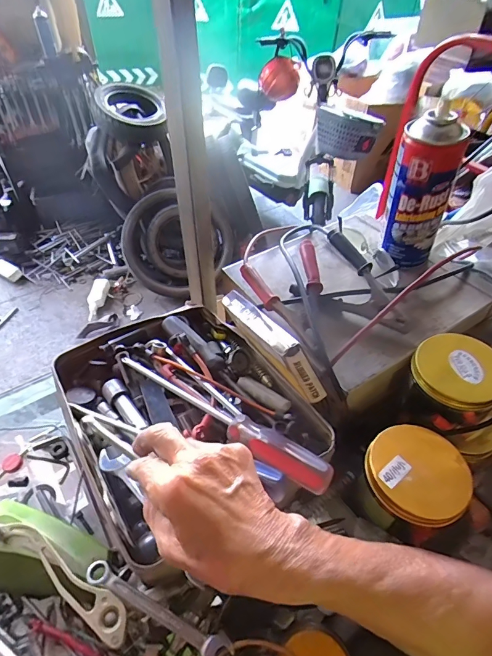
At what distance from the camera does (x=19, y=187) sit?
2.396m

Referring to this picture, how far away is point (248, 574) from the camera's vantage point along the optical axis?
0.792 ft

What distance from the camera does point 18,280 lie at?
221.3 centimetres

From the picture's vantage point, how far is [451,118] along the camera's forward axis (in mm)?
403

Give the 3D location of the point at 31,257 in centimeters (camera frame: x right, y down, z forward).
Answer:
(-125.7, -41.4, 233.8)

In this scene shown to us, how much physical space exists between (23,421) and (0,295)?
201.2cm

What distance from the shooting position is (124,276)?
7.326ft

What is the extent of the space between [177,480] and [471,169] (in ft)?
3.225

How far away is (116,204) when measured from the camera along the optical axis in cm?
223.2

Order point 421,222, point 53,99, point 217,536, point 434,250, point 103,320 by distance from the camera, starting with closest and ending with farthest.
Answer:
point 217,536 < point 421,222 < point 434,250 < point 103,320 < point 53,99

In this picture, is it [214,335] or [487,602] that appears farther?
[214,335]

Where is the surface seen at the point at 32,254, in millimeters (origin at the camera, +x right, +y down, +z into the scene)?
(-1254, -430, 2346)

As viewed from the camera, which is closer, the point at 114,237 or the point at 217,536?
the point at 217,536

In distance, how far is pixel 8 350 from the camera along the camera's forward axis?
184.6cm

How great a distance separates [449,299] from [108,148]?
2157 mm

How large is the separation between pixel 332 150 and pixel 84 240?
1.539 metres

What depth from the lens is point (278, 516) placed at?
0.270 m

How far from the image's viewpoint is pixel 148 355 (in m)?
0.421

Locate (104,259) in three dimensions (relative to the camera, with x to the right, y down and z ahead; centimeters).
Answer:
(-83.2, -40.1, 234.3)

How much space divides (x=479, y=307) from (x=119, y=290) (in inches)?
77.62

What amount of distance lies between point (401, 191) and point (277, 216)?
250.2 centimetres

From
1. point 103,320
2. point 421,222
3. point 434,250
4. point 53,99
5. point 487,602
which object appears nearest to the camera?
point 487,602

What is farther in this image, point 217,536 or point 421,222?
point 421,222
